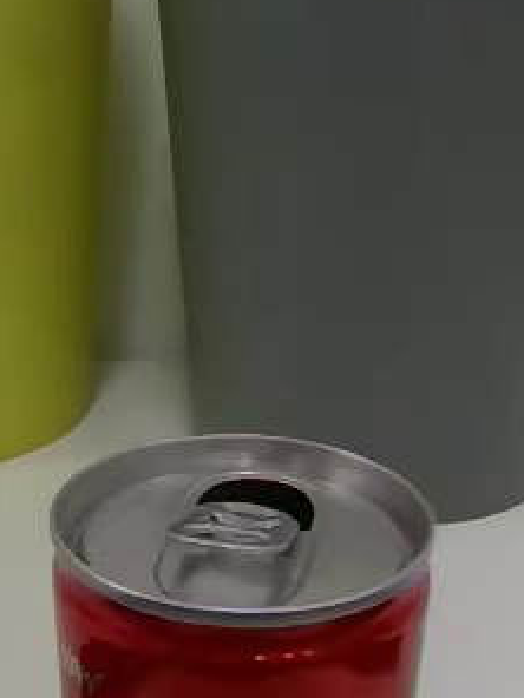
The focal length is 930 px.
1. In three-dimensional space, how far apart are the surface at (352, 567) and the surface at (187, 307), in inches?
10.6 in
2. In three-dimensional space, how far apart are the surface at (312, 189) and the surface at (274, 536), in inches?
8.1 in
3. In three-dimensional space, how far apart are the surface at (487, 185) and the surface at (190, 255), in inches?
4.5 in
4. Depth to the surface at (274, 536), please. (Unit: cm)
12.3 cm
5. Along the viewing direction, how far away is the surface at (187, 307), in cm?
37.8 cm
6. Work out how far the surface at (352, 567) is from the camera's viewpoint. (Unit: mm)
115 mm
